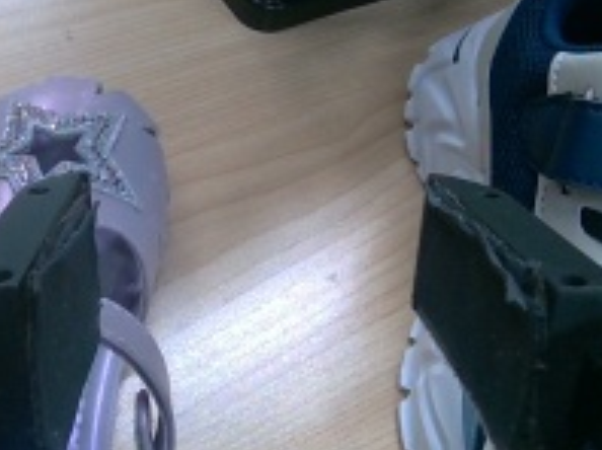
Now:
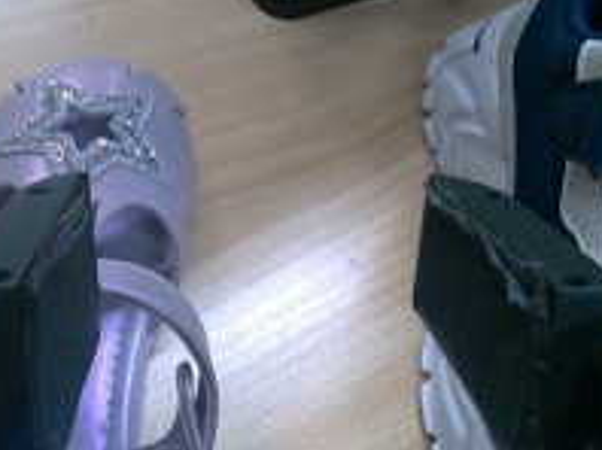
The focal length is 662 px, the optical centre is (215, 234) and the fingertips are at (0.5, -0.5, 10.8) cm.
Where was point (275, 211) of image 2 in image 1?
[252, 227]
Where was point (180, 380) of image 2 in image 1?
[138, 410]
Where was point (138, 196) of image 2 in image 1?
[103, 219]
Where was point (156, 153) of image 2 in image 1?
[123, 174]
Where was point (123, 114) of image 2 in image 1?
[90, 135]
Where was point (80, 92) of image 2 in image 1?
[47, 114]
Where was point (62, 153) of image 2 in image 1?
[25, 177]
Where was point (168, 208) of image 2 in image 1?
[134, 230]
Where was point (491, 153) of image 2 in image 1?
[470, 165]
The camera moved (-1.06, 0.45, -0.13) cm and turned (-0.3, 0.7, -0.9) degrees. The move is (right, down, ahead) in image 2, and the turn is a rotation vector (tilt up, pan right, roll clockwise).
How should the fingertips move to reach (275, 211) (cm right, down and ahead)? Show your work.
Match in image 1: (252, 227)
Lens distortion: small
Without the rotation = (252, 227) rotated by (0.3, -0.7, 0.9) degrees = (244, 224)
Shift in x = 244 - 275 = -31 px
Pixels from centre = 244 - 215 = 29 px
Depth = (focal length * move right - pixels from centre * move ahead) / shift = (662 * (-1.06) - 29 * (-0.13)) / (-31) = (-701.72 - (-3.77)) / (-31) = -697.95 / (-31) = 22.5 cm
Right of the camera = (x - centre x) * depth / focal length = (275 - 215) * 22.5 / 662 = 2.0 cm
Down from the camera = (y - centre y) * depth / focal length = (211 - 234) * 22.5 / 662 = -0.8 cm
Offset = (right, down, depth) - fingertips = (2.0, -0.8, 22.5) - (0.5, -0.5, 10.8) = (1.5, -0.3, 11.7) cm
Between the fingers? no
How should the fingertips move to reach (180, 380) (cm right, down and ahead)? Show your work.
Match in image 1: (138, 410)
Lens distortion: small
Without the rotation = (138, 410) rotated by (0.3, -0.7, 0.9) degrees = (127, 405)
Shift in x = 127 - 180 = -53 px
Pixels from centre = 127 - 215 = -88 px
Depth = (focal length * move right - pixels from centre * move ahead) / shift = (662 * (-1.06) - (-88) * (-0.13)) / (-53) = (-701.72 - 11.44) / (-53) = -713.16 / (-53) = 13.5 cm
Right of the camera = (x - centre x) * depth / focal length = (180 - 215) * 13.5 / 662 = -0.7 cm
Down from the camera = (y - centre y) * depth / focal length = (380 - 234) * 13.5 / 662 = 3.0 cm
Offset = (right, down, depth) - fingertips = (-0.7, 3.0, 13.5) - (0.5, -0.5, 10.8) = (-1.2, 3.5, 2.7) cm
Between the fingers? no
